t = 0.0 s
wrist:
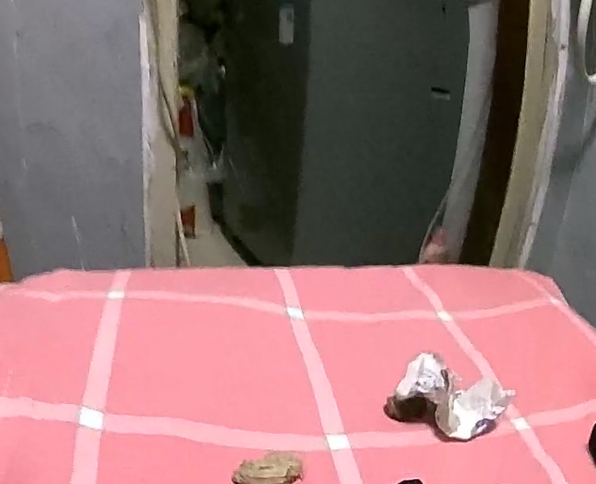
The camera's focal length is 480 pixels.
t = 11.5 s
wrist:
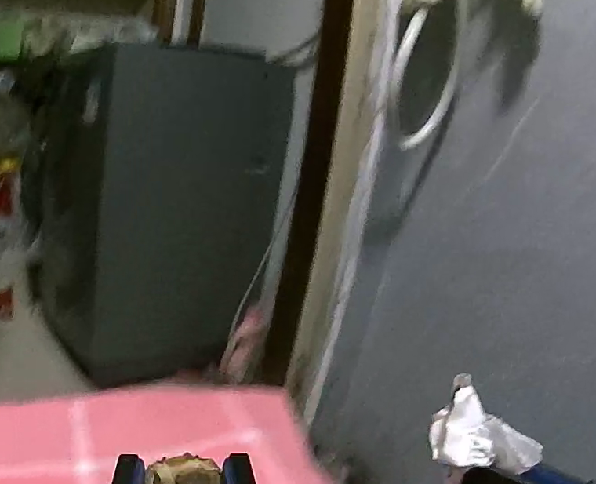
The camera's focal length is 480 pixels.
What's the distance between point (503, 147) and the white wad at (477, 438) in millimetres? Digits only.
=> 751
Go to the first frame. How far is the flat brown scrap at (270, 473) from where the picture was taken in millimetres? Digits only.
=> 164
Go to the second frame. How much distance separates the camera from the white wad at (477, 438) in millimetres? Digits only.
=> 132
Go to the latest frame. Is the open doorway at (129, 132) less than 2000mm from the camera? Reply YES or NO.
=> YES
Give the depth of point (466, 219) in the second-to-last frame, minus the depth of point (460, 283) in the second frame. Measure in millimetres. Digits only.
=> 258
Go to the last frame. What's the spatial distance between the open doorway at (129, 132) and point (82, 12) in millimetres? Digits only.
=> 1057
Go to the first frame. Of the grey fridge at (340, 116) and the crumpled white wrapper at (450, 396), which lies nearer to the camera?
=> crumpled white wrapper
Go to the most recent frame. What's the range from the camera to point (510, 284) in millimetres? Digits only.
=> 765
